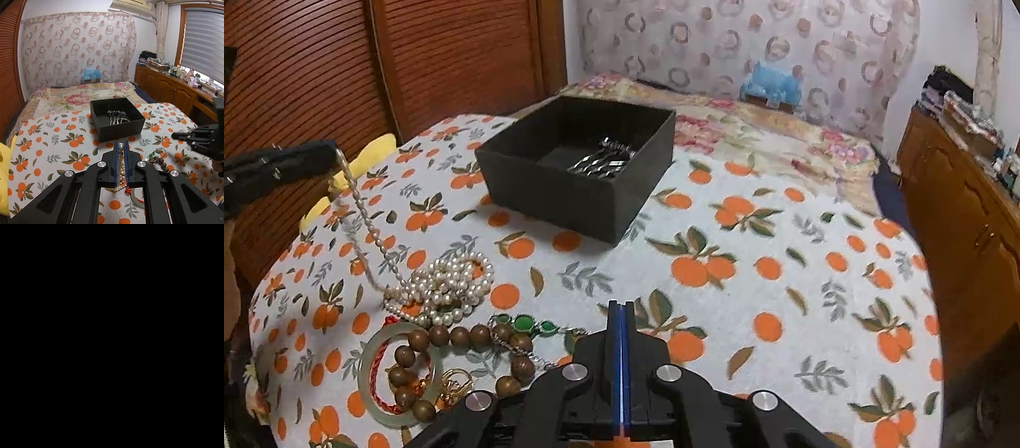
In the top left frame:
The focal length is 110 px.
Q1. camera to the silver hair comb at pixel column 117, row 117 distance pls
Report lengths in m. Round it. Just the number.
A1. 0.4

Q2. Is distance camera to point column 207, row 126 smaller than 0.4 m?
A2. yes

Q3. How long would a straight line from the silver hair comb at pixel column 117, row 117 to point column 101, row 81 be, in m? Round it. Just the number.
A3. 1.9

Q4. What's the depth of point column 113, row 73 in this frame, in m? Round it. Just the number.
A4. 2.1

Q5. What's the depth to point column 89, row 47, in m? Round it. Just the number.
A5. 1.7

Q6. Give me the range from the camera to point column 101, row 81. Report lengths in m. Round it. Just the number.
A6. 2.1

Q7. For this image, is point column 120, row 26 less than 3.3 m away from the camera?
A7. yes

